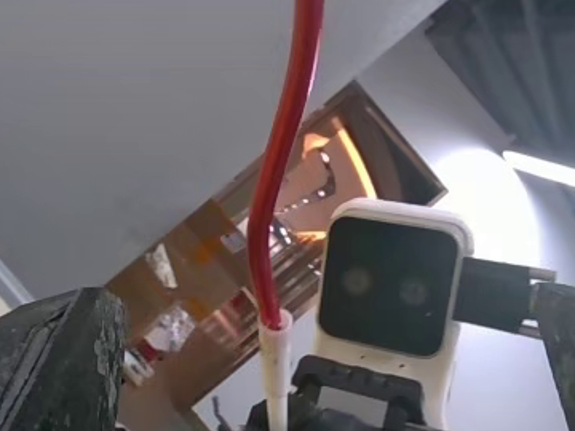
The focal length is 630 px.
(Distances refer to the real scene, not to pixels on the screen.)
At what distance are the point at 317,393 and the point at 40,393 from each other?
0.383 feet

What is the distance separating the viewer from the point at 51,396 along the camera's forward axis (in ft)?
0.219

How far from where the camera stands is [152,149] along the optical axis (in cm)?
84.4

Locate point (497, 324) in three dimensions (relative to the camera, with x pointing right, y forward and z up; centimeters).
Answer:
(6.4, 18.9, -3.3)

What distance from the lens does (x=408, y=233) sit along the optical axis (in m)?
0.192

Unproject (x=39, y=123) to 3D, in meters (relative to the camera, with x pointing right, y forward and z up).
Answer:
(-0.317, 0.808, 0.116)

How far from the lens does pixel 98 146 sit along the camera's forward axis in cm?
82.9

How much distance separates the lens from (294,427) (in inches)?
5.36

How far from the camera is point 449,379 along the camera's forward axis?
19.6 cm

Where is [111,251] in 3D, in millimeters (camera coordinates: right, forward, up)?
(-247, 881, -52)

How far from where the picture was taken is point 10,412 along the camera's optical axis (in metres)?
0.063

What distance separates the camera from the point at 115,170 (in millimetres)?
841

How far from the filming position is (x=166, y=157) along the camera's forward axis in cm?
85.1

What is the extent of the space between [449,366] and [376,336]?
25 mm
